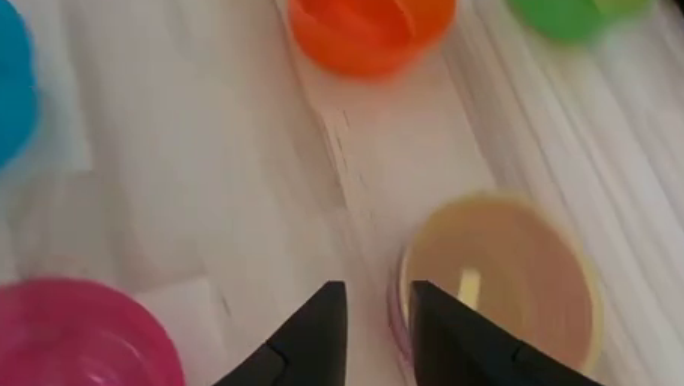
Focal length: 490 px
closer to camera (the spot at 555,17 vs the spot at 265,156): spot at 265,156
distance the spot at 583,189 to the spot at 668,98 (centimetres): 14.3
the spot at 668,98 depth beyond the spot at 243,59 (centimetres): 9.2
